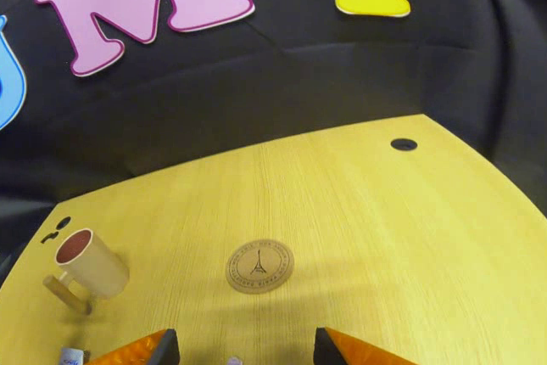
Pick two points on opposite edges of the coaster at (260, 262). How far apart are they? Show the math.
Real size ~ 8.7 cm
Edges: (226, 266), (293, 266)
Size in pixels = 293 - 226 = 67 px
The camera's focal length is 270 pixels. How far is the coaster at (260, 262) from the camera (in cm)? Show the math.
Distance from the camera = focal length * real size / size in pixels = 270 * 8.7 / 67 = 35.1 cm
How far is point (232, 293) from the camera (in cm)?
31.8
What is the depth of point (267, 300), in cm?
29.4
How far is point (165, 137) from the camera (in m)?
0.576
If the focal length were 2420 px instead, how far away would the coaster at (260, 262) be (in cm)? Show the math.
Distance from the camera = focal length * real size / size in pixels = 2420 * 8.7 / 67 = 314.2 cm
